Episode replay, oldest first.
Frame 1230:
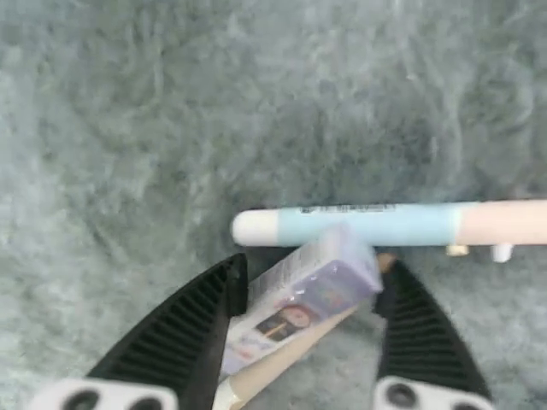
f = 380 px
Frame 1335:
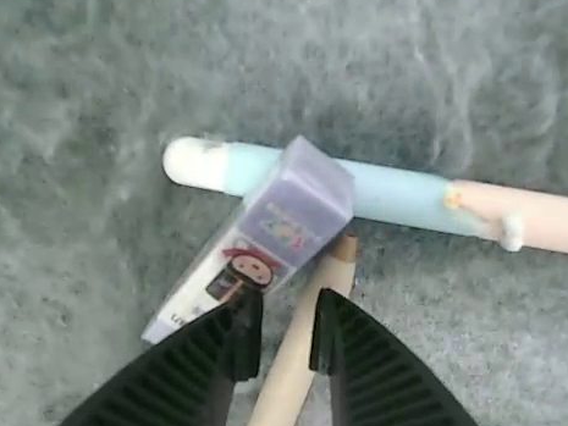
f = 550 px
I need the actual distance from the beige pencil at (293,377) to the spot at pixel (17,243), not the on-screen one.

I'd say 81mm.

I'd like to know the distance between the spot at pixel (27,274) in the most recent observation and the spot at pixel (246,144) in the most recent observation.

Roughly 70mm.

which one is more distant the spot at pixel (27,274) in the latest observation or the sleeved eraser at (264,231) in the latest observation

The spot at pixel (27,274) in the latest observation lies farther out.

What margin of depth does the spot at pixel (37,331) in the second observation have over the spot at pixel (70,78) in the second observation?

It's 21mm farther away.

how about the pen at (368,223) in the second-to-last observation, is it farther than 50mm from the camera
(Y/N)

Y

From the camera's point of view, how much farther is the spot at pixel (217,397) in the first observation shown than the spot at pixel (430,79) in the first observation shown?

Around 27mm deeper.

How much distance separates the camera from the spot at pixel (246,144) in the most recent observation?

I'd say 134mm.

